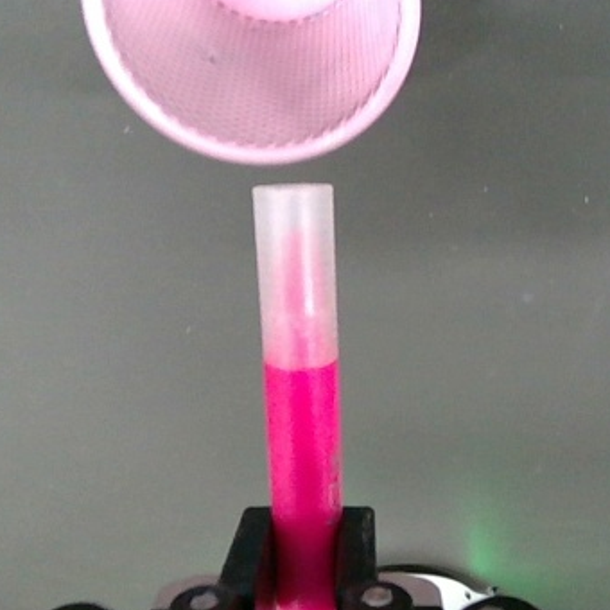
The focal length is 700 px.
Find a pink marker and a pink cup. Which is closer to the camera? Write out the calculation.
Pink marker: pixel (295, 212), depth ≈ 13.3 cm
Pink cup: pixel (250, 2), depth ≈ 27.1 cm
Depths: 13.3 < 27.1
Answer: pink marker
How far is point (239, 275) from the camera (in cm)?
38.5
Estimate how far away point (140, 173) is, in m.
0.336
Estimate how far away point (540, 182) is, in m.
0.346
